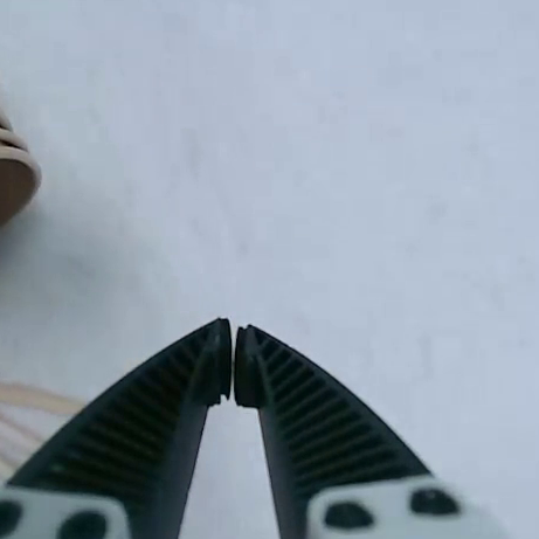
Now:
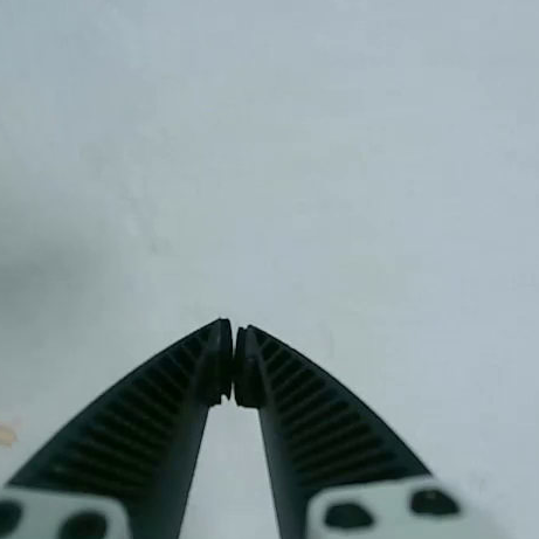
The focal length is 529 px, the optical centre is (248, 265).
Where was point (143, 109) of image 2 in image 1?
[238, 103]
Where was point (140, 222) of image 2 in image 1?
[230, 225]
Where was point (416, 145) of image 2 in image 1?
[534, 148]
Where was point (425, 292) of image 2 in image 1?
[533, 310]
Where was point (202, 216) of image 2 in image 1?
[296, 220]
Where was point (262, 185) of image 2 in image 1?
[361, 188]
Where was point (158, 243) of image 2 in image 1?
[247, 248]
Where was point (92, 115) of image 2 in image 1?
[185, 109]
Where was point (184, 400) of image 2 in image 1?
on the gripper
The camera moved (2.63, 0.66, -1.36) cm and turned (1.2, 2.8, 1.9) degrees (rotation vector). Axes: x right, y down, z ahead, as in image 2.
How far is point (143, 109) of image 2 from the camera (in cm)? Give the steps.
In image 1: (238, 103)
Lens distortion: small
With the camera's turn undone = (238, 103) rotated by (-1.2, -2.8, -1.9) degrees = (207, 116)
Shift in x = 207 - 143 = 64 px
Pixels from centre = 207 - 248 = -41 px
Depth = (focal length * move right - pixels from centre * move ahead) / shift = (529 * 2.63 - (-41) * (-1.36)) / 64 = (1391.27 - 55.76) / 64 = 1335.51 / 64 = 20.9 cm
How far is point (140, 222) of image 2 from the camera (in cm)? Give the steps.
In image 1: (230, 225)
Lens distortion: small
With the camera's turn undone = (230, 225) rotated by (-1.2, -2.8, -1.9) degrees = (203, 237)
Shift in x = 203 - 140 = 63 px
Pixels from centre = 203 - 248 = -45 px
Depth = (focal length * move right - pixels from centre * move ahead) / shift = (529 * 2.63 - (-45) * (-1.36)) / 63 = (1391.27 - 61.2) / 63 = 1330.07 / 63 = 21.1 cm
